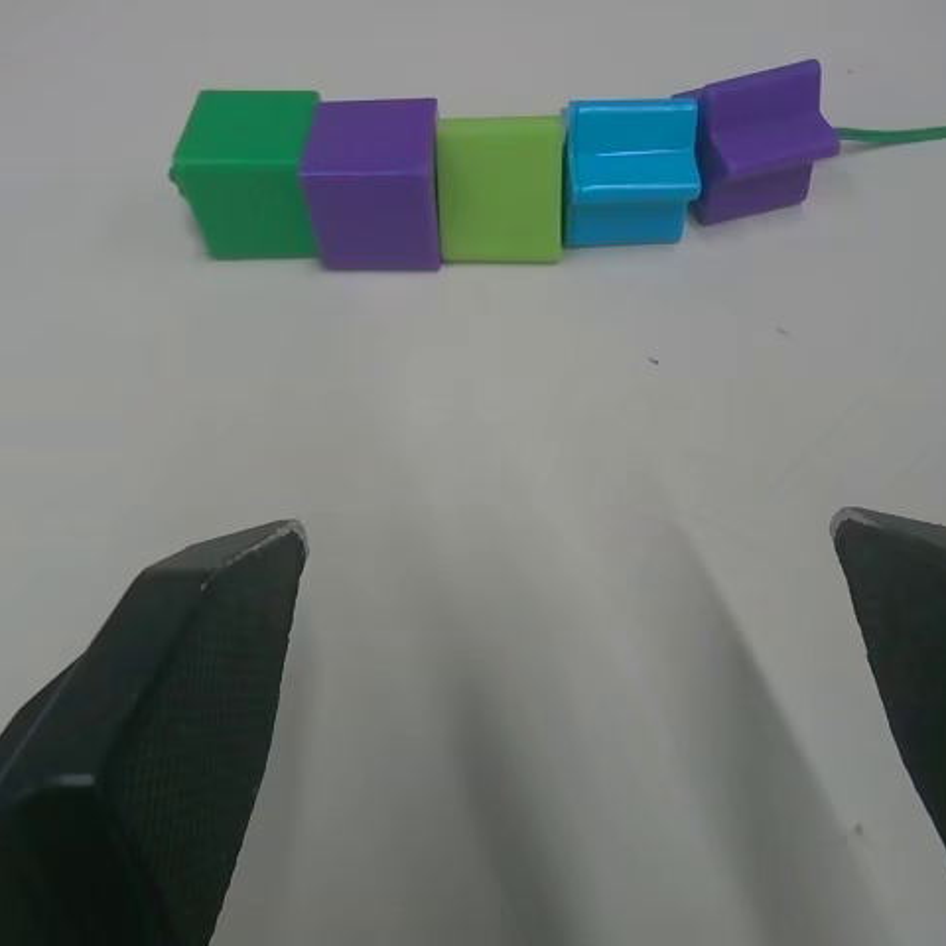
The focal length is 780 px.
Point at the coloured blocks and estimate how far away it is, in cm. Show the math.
Location: (501, 166)
Edge pixels: (499, 117), (499, 263)
Span in pixels = 263 − 117 = 146 px
Actual span ≈ 3.5 cm
Distance from the camera = focal length × actual span / span in pixels = 780 × 3.5 / 146 = 18.7 cm
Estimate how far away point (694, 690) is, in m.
0.136
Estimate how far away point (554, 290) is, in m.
0.195
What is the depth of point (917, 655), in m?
0.080
